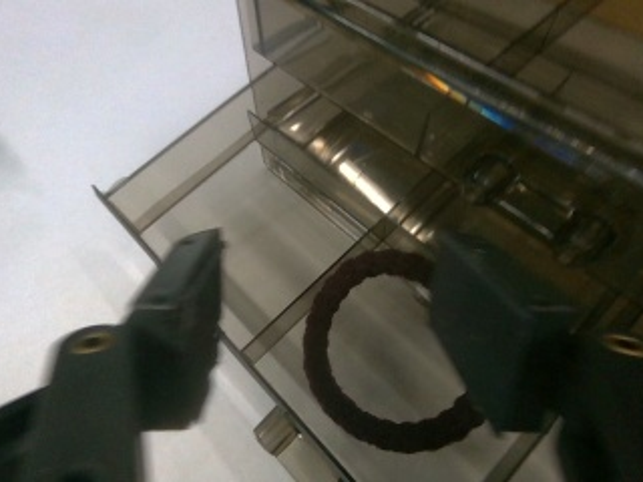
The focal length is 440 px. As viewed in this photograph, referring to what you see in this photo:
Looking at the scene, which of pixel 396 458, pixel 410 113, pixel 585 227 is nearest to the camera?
pixel 585 227

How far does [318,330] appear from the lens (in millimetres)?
119

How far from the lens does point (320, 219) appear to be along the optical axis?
0.694 ft

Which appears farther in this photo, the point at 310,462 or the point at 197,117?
the point at 197,117

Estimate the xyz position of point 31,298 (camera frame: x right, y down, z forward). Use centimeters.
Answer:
(-13.3, 2.6, 18.9)

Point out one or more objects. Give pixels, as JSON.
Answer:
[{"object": "hair tie", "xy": [382, 348]}, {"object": "open drawer", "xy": [191, 189]}]

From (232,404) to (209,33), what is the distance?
0.24m

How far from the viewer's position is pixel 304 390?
0.17m

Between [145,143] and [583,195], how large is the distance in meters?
0.21

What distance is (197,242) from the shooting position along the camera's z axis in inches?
3.71

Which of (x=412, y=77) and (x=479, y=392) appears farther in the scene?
(x=412, y=77)

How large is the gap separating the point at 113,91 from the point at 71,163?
0.06 metres

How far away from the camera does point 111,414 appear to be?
50 mm

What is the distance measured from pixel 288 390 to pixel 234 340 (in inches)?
1.20

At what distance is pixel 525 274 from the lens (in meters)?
0.08

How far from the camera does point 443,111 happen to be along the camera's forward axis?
120 mm

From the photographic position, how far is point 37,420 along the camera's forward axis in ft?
0.16

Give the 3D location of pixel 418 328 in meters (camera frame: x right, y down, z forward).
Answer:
(0.040, 0.036, 0.184)
